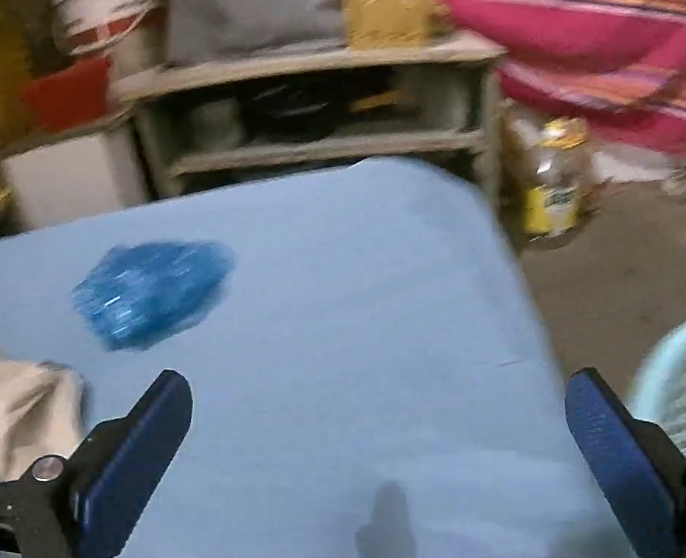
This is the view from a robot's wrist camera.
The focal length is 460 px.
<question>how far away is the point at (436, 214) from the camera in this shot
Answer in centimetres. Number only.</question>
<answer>38.4</answer>
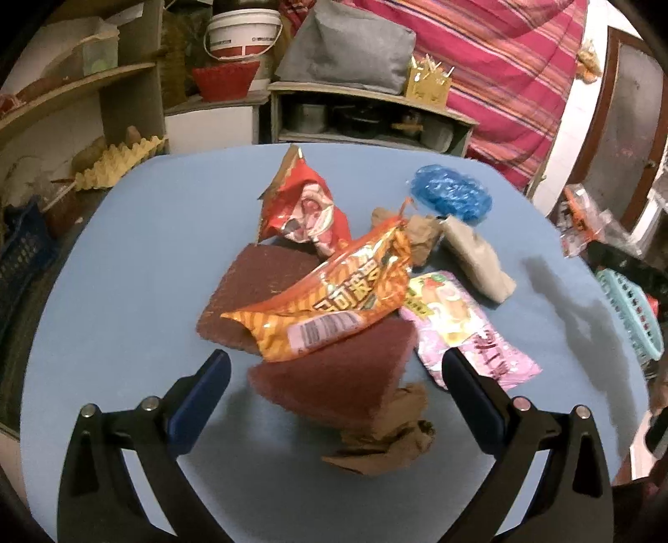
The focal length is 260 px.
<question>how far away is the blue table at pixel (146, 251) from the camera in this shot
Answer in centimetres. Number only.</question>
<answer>19.3</answer>
